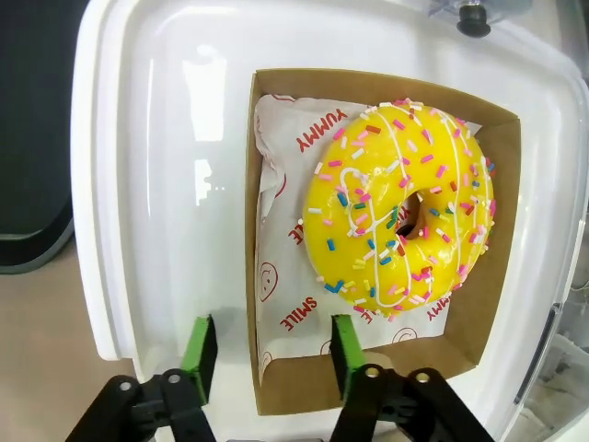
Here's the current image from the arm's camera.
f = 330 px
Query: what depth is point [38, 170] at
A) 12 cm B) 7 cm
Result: A
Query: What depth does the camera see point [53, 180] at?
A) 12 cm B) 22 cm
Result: A
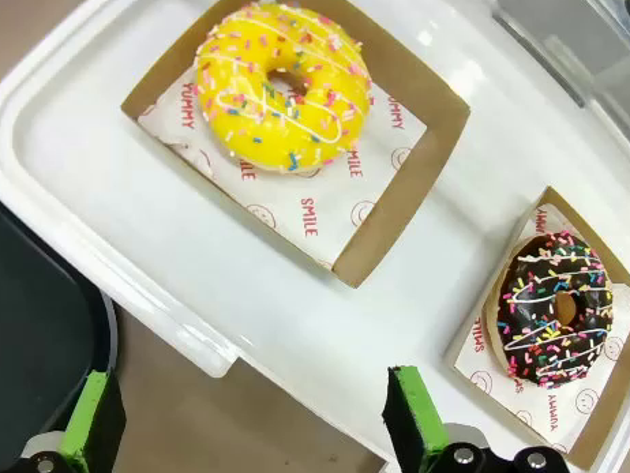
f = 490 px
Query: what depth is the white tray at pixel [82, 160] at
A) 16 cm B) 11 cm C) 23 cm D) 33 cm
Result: C
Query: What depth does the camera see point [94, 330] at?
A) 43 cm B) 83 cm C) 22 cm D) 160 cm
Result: C
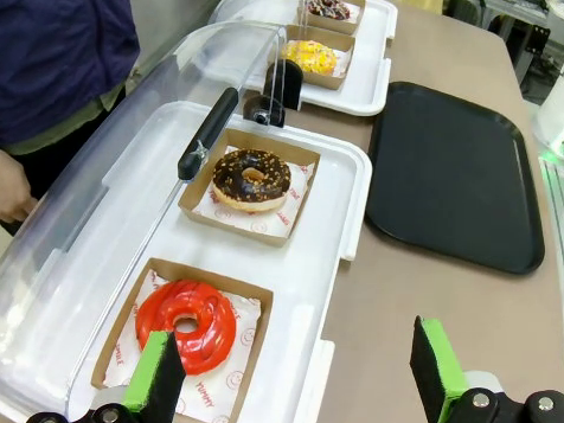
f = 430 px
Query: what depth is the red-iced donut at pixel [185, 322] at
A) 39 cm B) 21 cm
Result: A
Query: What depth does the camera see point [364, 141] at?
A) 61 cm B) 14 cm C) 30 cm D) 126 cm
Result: A
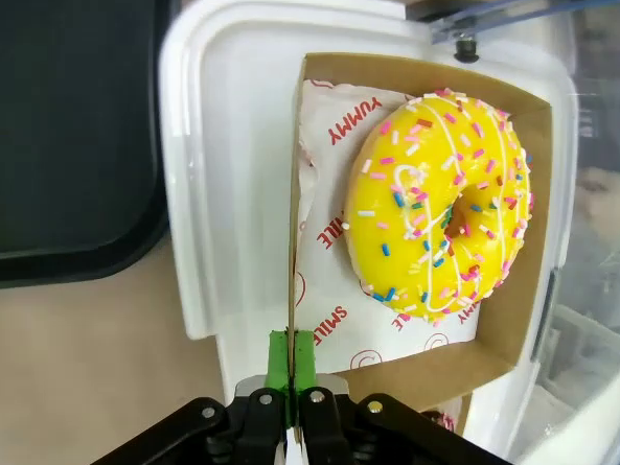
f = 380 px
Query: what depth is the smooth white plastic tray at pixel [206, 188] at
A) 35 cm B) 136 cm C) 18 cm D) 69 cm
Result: C
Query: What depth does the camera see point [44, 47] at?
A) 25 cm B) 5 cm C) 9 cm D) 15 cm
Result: D
